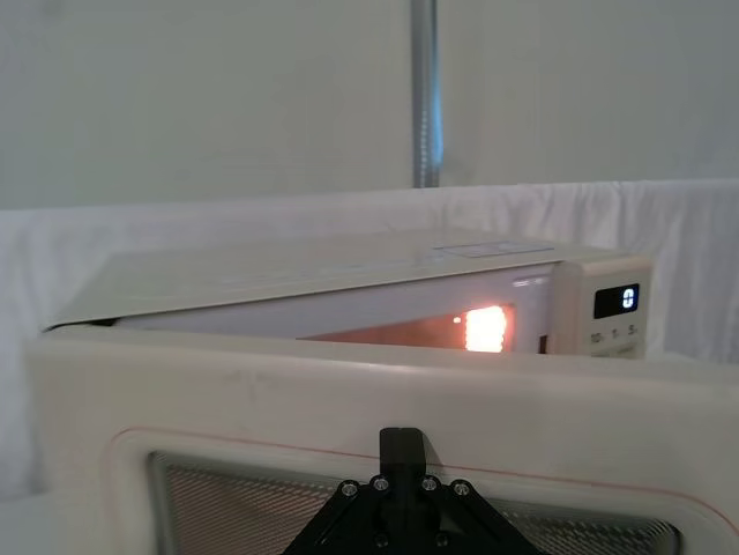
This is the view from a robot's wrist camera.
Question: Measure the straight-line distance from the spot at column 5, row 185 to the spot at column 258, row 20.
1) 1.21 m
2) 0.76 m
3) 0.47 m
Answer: 3)

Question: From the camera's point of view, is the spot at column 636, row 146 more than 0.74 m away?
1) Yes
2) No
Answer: 1)

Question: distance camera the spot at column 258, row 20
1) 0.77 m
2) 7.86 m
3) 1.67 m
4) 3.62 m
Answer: 1)

